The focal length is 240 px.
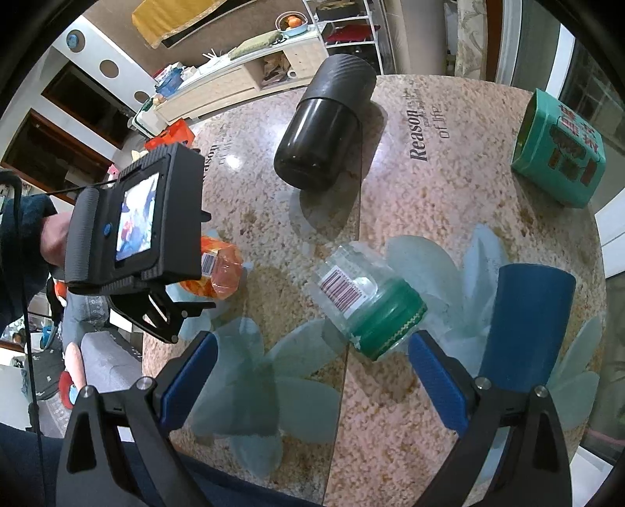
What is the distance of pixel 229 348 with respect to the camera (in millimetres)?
248

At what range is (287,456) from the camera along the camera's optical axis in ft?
0.641

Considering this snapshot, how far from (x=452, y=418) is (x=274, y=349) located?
0.633 ft

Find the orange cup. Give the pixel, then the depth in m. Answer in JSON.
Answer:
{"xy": [222, 273], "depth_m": 0.226}

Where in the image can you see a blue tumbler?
[527,316]

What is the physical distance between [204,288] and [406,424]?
0.768ft

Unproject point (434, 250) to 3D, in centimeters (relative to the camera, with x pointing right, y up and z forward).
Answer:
(11.1, 1.3, 20.3)

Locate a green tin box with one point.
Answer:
(558,152)

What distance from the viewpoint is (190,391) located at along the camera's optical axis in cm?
7.8

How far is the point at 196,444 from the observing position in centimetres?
23.2

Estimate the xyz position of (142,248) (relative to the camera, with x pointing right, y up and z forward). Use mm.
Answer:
(-104, 10, 117)

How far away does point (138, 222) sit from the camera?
0.399ft

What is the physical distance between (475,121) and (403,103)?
10.0 cm

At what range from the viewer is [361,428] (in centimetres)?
18.3

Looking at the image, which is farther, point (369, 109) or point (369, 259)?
point (369, 109)

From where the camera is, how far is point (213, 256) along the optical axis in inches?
8.53

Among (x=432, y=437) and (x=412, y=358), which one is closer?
(x=412, y=358)

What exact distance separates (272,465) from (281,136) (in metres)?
0.422

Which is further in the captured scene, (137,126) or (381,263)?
(137,126)

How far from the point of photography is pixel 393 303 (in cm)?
14.7

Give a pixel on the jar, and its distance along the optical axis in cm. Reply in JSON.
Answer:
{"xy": [363, 304], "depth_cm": 15.2}
